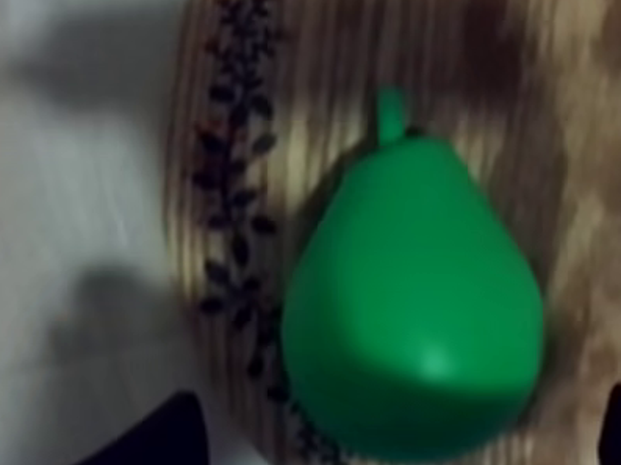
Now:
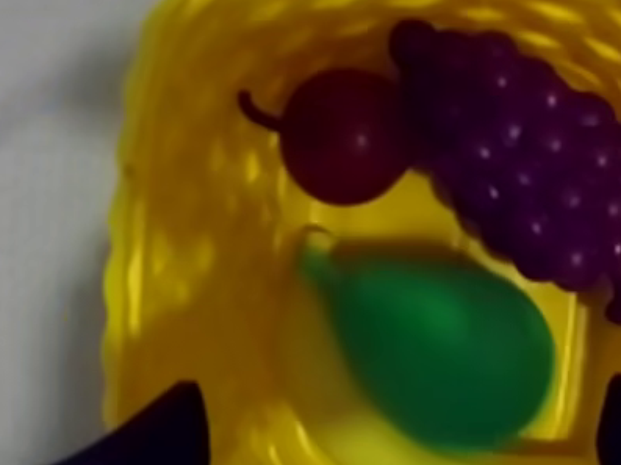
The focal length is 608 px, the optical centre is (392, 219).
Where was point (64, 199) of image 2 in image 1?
out of view
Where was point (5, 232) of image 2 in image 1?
out of view
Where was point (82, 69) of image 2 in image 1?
out of view
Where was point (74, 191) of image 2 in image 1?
out of view
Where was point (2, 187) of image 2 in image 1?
out of view
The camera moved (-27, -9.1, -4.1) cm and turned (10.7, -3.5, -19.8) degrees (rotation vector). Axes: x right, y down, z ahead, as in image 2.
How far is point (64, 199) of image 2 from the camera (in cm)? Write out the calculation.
In image 1: out of view, so can't triangulate
Depth ≈ 27.6 cm
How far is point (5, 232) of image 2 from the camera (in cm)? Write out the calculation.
In image 1: out of view, so can't triangulate
Depth ≈ 28.0 cm
